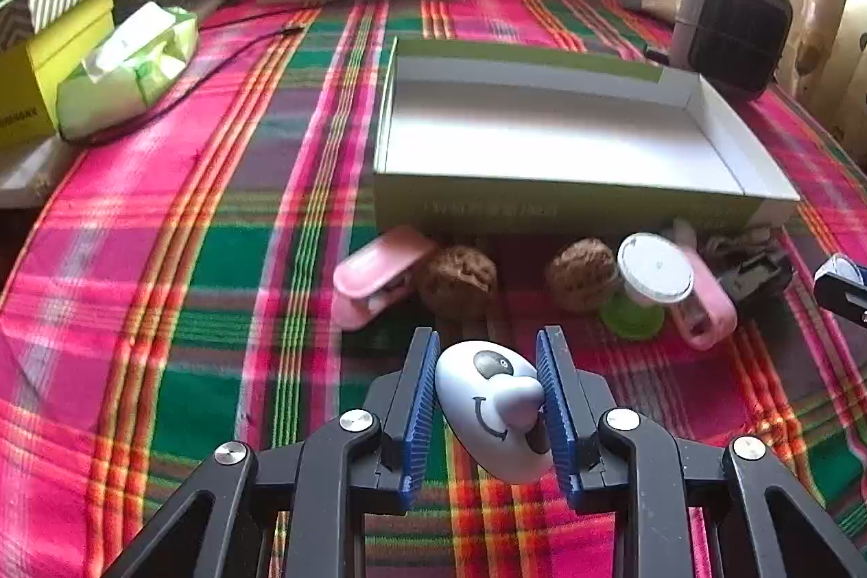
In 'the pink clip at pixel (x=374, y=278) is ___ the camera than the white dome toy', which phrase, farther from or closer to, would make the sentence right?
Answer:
Farther from.
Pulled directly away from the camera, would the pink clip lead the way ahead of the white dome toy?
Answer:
Yes.
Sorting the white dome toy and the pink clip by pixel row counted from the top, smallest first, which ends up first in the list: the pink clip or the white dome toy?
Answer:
The pink clip.
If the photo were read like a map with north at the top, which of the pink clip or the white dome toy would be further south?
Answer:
The white dome toy.
